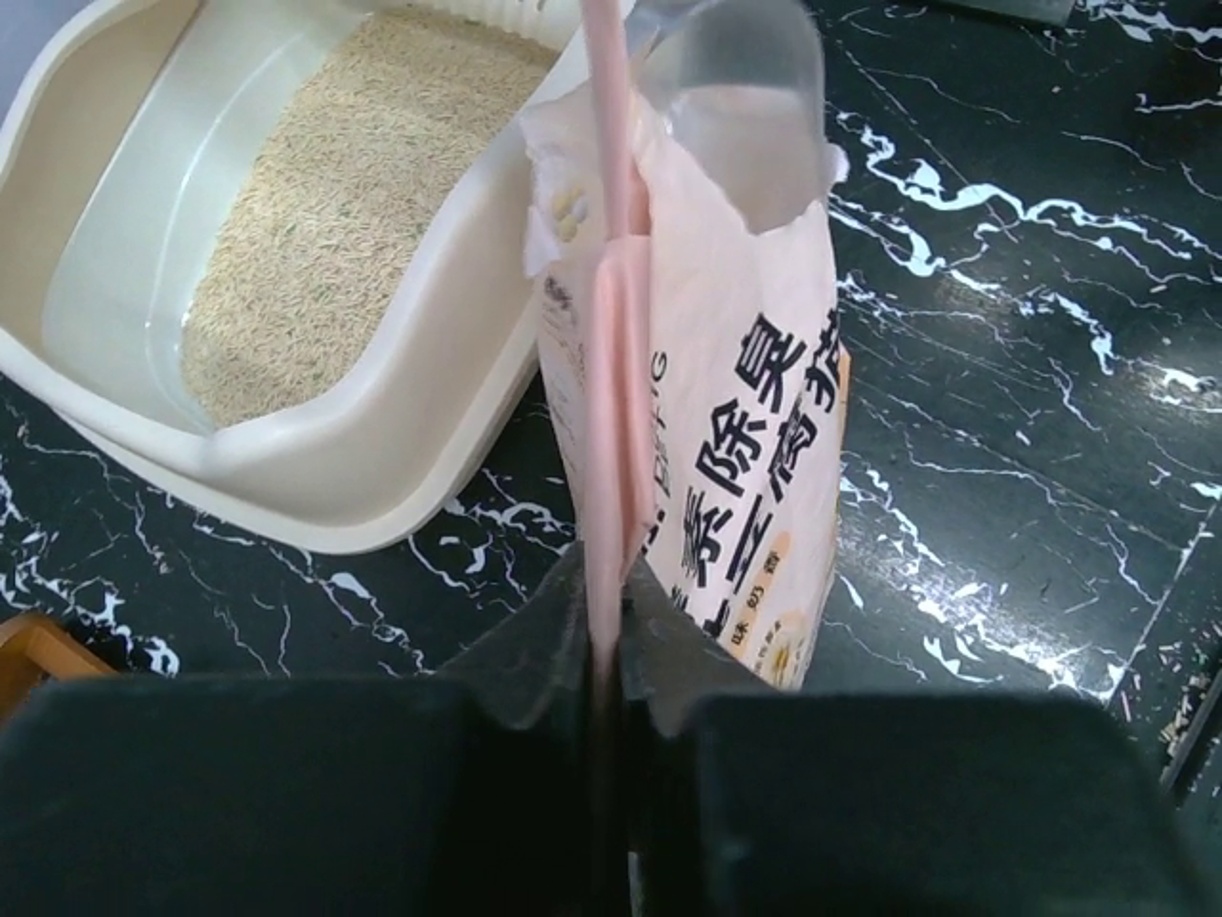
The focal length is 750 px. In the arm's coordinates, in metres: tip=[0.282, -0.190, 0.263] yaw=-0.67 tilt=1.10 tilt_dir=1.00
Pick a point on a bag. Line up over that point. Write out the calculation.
Bag: at (694, 362)
Spot straight below the gripper: (696, 609)
Error right in the image: about 0.016 m
Error up in the image: about 0.049 m
Image right, in the arm's axes = (cos(yaw), sin(yaw)) = (cos(-0.67), sin(-0.67)) = (0.784, -0.621)
Image up, in the arm's axes = (-sin(yaw), cos(yaw)) = (0.621, 0.784)
Move = error right * image right + error up * image up = 0.016 * (0.784, -0.621) + 0.049 * (0.621, 0.784) = (0.043, 0.028) m
Target = tip + move = (0.282, -0.190) + (0.043, 0.028) = (0.325, -0.162) m
Distance to move = sqrt(0.043^2 + 0.028^2) = 0.051 m
Already lined up (within 0.02 m)? 0.051 >= 0.02, so no
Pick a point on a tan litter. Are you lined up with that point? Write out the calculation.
Tan litter: at (371, 144)
Spot straight below the gripper: (696, 609)
Error right in the image: about -0.195 m
Error up in the image: about 0.280 m
Image right, in the arm's axes = (cos(yaw), sin(yaw)) = (cos(-0.67), sin(-0.67)) = (0.784, -0.621)
Image up, in the arm's axes = (-sin(yaw), cos(yaw)) = (0.621, 0.784)
Move = error right * image right + error up * image up = -0.195 * (0.784, -0.621) + 0.280 * (0.621, 0.784) = (0.021, 0.341) m
Target = tip + move = (0.282, -0.190) + (0.021, 0.341) = (0.303, 0.151) m
Distance to move = sqrt(0.021^2 + 0.341^2) = 0.342 m
Lined up (within 0.02 m)? 0.342 >= 0.02, so no
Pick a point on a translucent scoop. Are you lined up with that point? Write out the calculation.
Translucent scoop: at (715, 106)
Spot straight below the gripper: (696, 609)
Error right in the image: about 0.023 m
Error up in the image: about 0.115 m
Image right, in the arm's axes = (cos(yaw), sin(yaw)) = (cos(-0.67), sin(-0.67)) = (0.784, -0.621)
Image up, in the arm's axes = (-sin(yaw), cos(yaw)) = (0.621, 0.784)
Move = error right * image right + error up * image up = 0.023 * (0.784, -0.621) + 0.115 * (0.621, 0.784) = (0.089, 0.076) m
Target = tip + move = (0.282, -0.190) + (0.089, 0.076) = (0.371, -0.114) m
Distance to move = sqrt(0.089^2 + 0.076^2) = 0.117 m
Lined up (within 0.02 m)? 0.117 >= 0.02, so no
